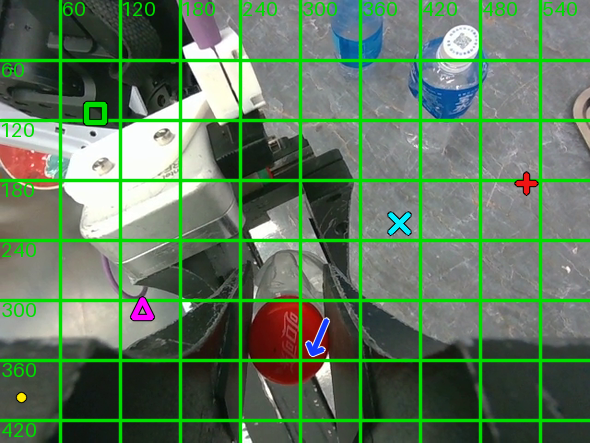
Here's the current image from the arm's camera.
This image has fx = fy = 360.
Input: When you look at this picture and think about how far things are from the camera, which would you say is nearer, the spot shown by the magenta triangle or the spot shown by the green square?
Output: the spot shown by the green square
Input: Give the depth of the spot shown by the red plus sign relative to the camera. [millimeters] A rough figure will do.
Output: approx. 466 mm
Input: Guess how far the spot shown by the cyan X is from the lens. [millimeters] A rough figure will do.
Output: approx. 490 mm
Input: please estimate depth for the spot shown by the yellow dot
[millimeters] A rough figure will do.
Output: approx. 31 mm
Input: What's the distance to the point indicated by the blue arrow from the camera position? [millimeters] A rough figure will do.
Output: approx. 122 mm
